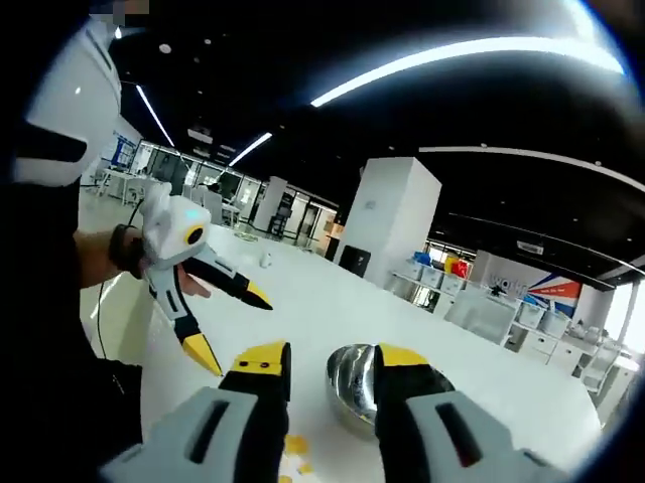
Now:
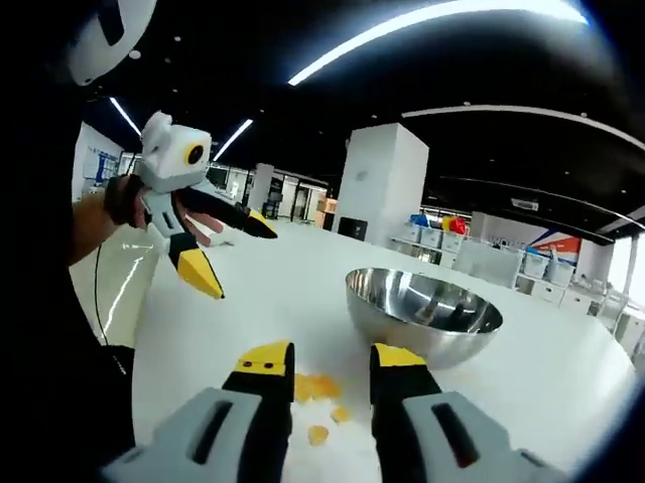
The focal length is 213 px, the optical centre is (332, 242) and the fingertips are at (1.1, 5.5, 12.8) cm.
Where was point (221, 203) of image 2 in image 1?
[220, 274]
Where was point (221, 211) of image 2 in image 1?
[220, 280]
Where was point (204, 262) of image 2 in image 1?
[204, 345]
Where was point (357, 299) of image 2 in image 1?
[334, 382]
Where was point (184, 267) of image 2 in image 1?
[188, 348]
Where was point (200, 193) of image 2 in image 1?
[201, 262]
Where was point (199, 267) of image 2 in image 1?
[200, 350]
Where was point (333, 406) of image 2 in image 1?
[300, 462]
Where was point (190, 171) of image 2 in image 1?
[191, 248]
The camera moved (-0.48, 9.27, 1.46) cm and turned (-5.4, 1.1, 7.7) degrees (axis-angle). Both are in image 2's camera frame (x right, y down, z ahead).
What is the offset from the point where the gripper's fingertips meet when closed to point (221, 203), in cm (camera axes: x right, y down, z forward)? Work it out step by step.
In image 1: (220, 274)
Lens distortion: too large to triangulate
Depth by eye ~ 24.2 cm
Right of the camera ~ -14.2 cm
Down from the camera ~ -4.9 cm
Offset = (right, down, depth) - fingertips = (-14.2, -4.9, 24.2) - (1.1, 5.5, 12.8) = (-15.3, -10.4, 11.4) cm
Between the fingers? no
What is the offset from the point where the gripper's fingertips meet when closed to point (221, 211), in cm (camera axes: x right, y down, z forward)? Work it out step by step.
In image 1: (220, 280)
Lens distortion: too large to triangulate
Depth by eye ~ 24.6 cm
Right of the camera ~ -14.3 cm
Down from the camera ~ -3.9 cm
Offset = (right, down, depth) - fingertips = (-14.3, -3.9, 24.6) - (1.1, 5.5, 12.8) = (-15.4, -9.4, 11.8) cm
Between the fingers? no
